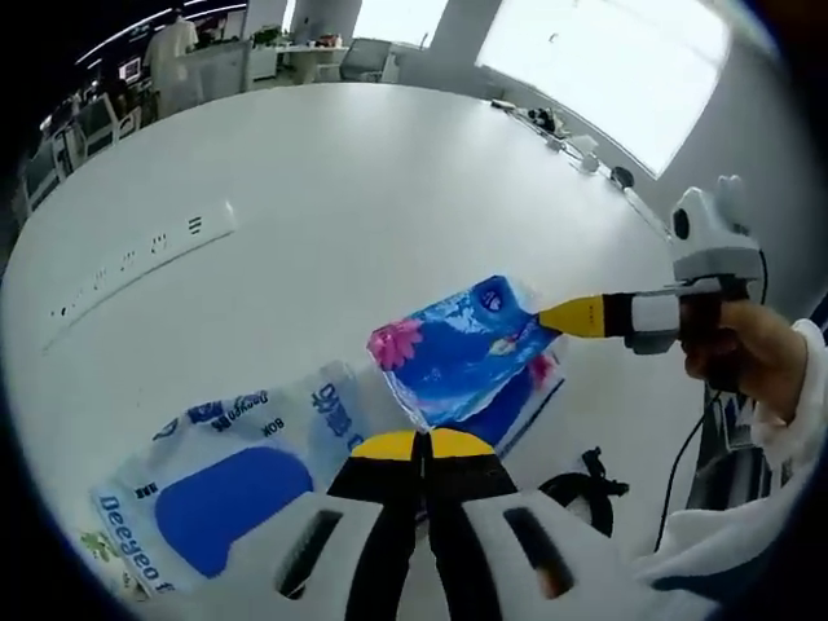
The blue pouch at (446, 359) has a width of 65 millimetres.
Between the white power strip and the blue pouch at (446, 359), the more distant from the lens is the white power strip.
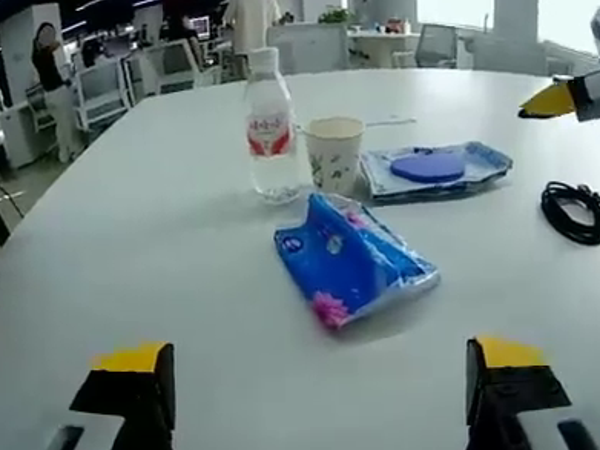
The bottle has a width of 49 millimetres.
Between the blue flowered packet at (349, 266) and the blue tissue pack at (485, 163), the more distant from the lens is the blue tissue pack.
